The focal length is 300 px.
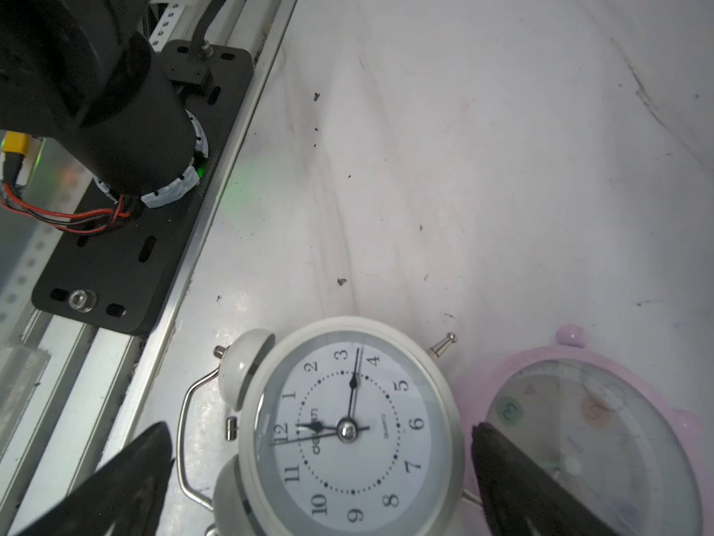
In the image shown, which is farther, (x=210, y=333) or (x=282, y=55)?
(x=282, y=55)

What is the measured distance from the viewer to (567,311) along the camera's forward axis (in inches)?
6.96

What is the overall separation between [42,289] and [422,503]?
0.21 meters

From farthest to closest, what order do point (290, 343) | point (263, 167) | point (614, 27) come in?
1. point (614, 27)
2. point (263, 167)
3. point (290, 343)

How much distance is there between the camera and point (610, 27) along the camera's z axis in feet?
0.86

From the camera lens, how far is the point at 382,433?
0.348 ft

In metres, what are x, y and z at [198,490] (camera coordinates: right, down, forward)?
(-0.073, 0.096, 0.131)

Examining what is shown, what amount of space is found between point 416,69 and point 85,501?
10.81 inches

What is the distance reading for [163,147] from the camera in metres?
0.14

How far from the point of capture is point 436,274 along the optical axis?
0.581 ft

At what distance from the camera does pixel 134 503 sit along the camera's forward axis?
0.239ft

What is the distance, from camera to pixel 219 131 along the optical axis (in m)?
0.19

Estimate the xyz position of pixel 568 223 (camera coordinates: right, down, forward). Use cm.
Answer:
(12.5, -2.5, 19.6)

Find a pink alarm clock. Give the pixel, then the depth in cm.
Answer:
(590, 431), 13.7 cm

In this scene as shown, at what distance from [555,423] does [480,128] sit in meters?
0.17

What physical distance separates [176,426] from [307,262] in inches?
4.06

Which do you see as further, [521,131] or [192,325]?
[521,131]

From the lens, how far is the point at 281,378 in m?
0.11

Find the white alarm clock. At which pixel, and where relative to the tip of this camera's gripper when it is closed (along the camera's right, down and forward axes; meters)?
[368,398], offset (0.014, -0.006, 0.015)
